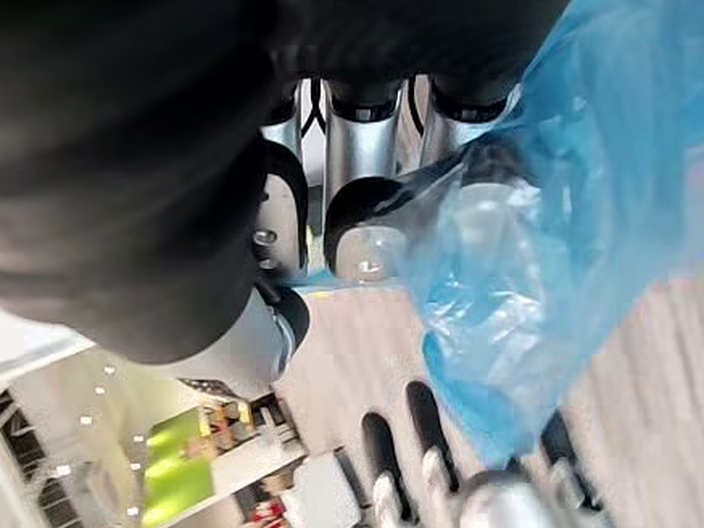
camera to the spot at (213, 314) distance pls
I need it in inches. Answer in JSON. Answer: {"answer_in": 3.0}
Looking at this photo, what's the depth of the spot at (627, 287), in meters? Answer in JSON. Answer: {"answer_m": 0.119}
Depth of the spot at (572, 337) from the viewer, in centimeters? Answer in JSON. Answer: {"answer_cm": 10.5}
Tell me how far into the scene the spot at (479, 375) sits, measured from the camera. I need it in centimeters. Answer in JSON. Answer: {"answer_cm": 8.9}
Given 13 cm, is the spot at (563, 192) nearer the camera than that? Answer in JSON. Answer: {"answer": true}
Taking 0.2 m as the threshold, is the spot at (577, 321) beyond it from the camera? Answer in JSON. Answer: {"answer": false}
